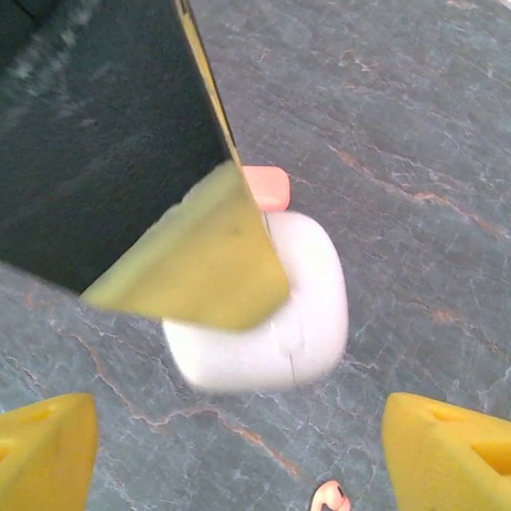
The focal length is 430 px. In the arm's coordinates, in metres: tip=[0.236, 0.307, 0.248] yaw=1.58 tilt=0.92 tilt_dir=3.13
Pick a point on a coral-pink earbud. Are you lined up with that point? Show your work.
Coral-pink earbud: at (329, 501)
Going straight down, the gripper lands at: (231, 451)
Offset right in the picture ≈ 0.065 m
Offset up in the picture ≈ -0.031 m
Picture right, in the arm's axes = (cos(yaw), sin(yaw)) = (cos(1.58), sin(1.58)) = (-0.009, 1.000)
Picture up, in the arm's axes = (-sin(yaw), cos(yaw)) = (-1.000, -0.009)
Move = offset right × picture right + offset up × picture up = 0.065 × (-0.009, 1.000) + (-0.031) × (-1.000, -0.009) = (0.030, 0.065) m
Goal = tip + move = (0.236, 0.307) + (0.030, 0.065) = (0.266, 0.372) m
Distance to move = √(0.030² + 0.065²) = 0.072 m
Lined up (within 0.02 m)? 0.072 ≥ 0.02, so no
